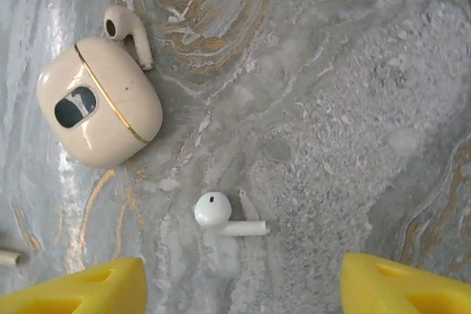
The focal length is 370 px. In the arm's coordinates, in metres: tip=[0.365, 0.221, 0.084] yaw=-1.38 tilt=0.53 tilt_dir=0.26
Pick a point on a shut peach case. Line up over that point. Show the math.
Shut peach case: at (100, 102)
Going straight down, the gripper lands at: (247, 224)
Error right in the image ≈ -0.058 m
Error up in the image ≈ 0.052 m
Image right, in the arm's axes = (cos(yaw), sin(yaw)) = (cos(-1.38), sin(-1.38)) = (0.190, -0.982)
Image up, in the arm's axes = (-sin(yaw), cos(yaw)) = (0.982, 0.190)
Move = error right · image right + error up · image up = -0.058 · (0.190, -0.982) + 0.052 · (0.982, 0.190) = (0.040, 0.067) m
Goal = tip + move = (0.365, 0.221) + (0.040, 0.067) = (0.405, 0.288) m
Length of the move = √(0.040² + 0.067²) = 0.078 m
Lined up before the move (within 0.02 m)? 0.078 ≥ 0.02, so no
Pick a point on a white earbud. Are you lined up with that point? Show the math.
White earbud: at (224, 217)
Going straight down, the gripper lands at: (247, 224)
Error right in the image ≈ -0.010 m
Error up in the image ≈ 0.003 m
Image right, in the arm's axes = (cos(yaw), sin(yaw)) = (cos(-1.38), sin(-1.38)) = (0.190, -0.982)
Image up, in the arm's axes = (-sin(yaw), cos(yaw)) = (0.982, 0.190)
Move = error right · image right + error up · image up = -0.010 · (0.190, -0.982) + 0.003 · (0.982, 0.190) = (0.001, 0.010) m
Goal = tip + move = (0.365, 0.221) + (0.001, 0.010) = (0.366, 0.231) m
Length of the move = √(0.001² + 0.010²) = 0.010 m
Lined up (within 0.02 m)? 0.010 < 0.02, so yes
